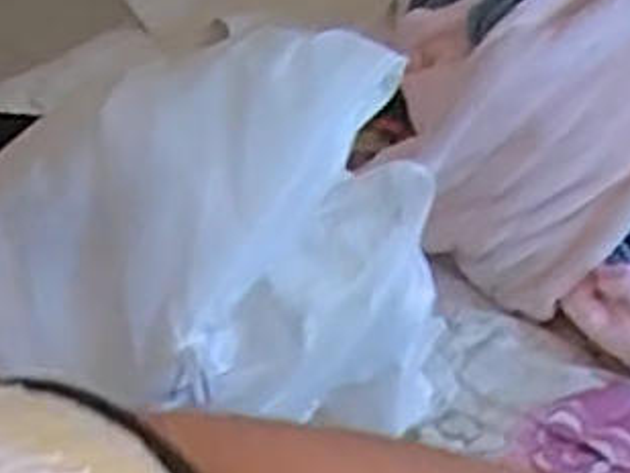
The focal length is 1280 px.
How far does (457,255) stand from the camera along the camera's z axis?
0.731 m

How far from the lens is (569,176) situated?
2.296 feet

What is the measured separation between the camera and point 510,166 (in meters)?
0.703

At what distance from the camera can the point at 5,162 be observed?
0.671m

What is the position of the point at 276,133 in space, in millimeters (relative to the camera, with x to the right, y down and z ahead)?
(-18, -49, 607)

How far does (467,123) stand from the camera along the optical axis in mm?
706

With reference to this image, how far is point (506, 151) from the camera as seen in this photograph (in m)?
0.702

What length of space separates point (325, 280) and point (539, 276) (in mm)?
162

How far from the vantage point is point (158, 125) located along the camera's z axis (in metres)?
0.617

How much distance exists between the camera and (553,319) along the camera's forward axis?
71.7cm

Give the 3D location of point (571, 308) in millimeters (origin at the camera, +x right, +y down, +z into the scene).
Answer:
(140, 40, 695)

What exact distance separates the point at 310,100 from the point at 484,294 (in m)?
0.178

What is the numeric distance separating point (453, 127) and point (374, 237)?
13.0 centimetres

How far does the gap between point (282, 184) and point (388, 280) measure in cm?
6.8

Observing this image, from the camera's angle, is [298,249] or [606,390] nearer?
[298,249]

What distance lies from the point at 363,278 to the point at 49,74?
0.461m

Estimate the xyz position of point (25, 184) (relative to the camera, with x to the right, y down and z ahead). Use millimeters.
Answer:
(-136, -25, 620)

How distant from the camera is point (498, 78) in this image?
2.305 feet

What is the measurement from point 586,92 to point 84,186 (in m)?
0.281

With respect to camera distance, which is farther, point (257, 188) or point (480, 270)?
point (480, 270)
